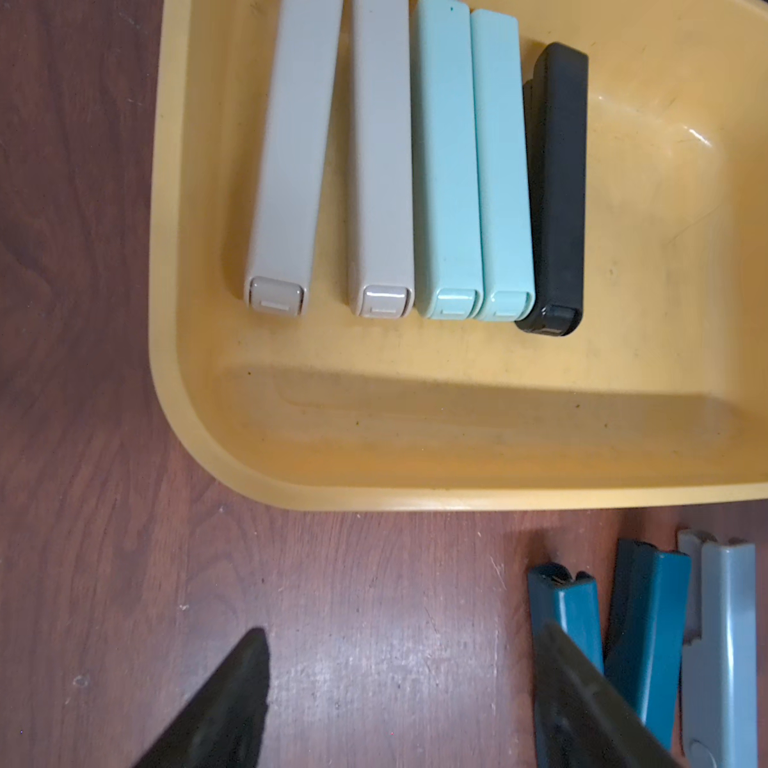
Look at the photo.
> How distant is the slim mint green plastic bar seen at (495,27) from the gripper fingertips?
10.1in
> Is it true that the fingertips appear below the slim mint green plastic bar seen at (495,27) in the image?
yes
